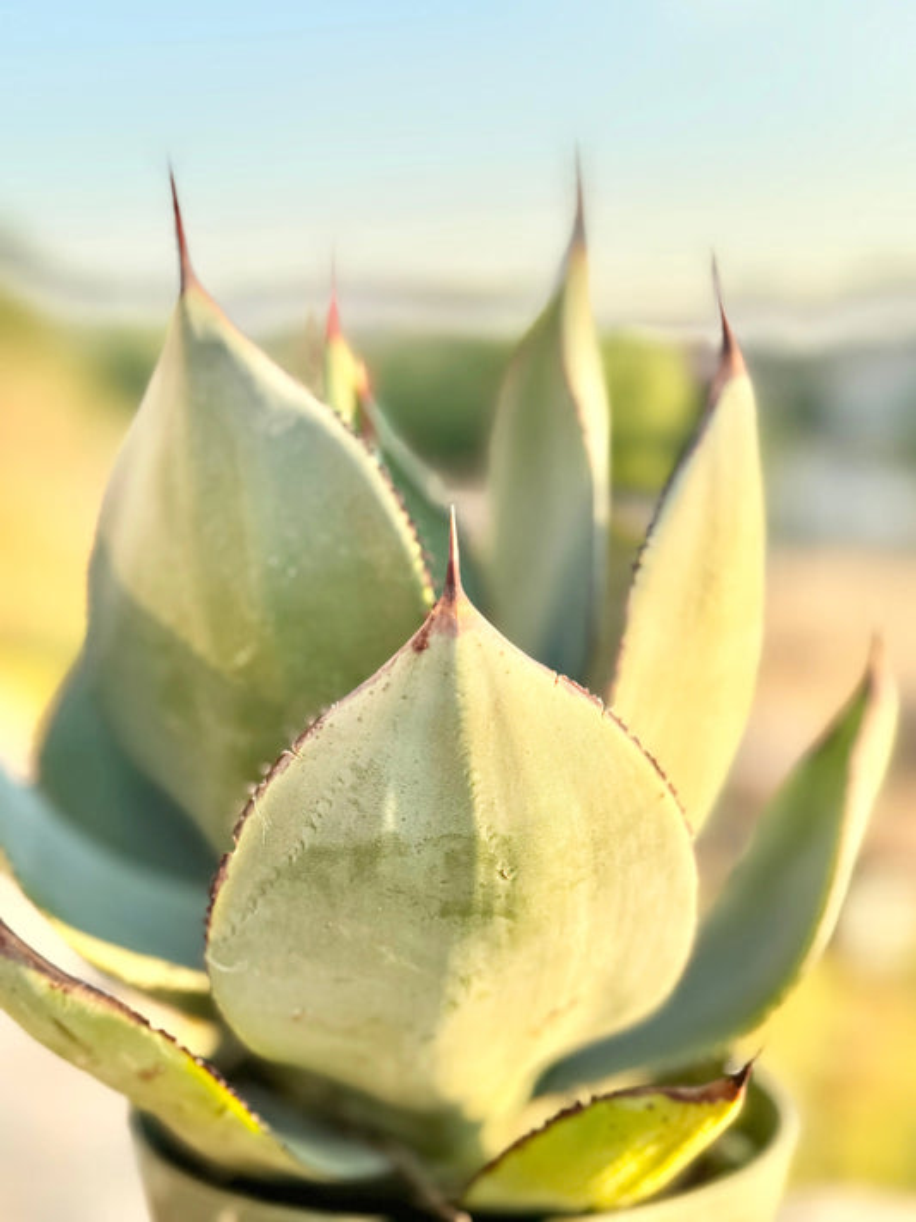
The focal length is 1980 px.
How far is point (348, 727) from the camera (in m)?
0.305
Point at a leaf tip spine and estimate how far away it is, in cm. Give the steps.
Position in the image: (727, 339)
Edge pixels: (714, 251), (720, 391)
Size in pixels = sqrt((720 - 714)**2 + (391 - 251)**2) = 140 px
Physical size ~ 2.6 cm
Distance = focal length * physical size / size in pixels = 1980 * 2.6 / 140 = 36.8 cm
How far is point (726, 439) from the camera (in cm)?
36.7
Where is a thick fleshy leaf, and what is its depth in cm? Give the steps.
Position in the image: (238, 568)
Edge pixels: (186, 258), (217, 846)
Size in pixels = sqrt((217 - 186)**2 + (846 - 258)**2) = 589 px
Physical size ~ 11.1 cm
Distance = focal length * physical size / size in pixels = 1980 * 11.1 / 589 = 37.3 cm
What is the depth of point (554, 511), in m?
0.418
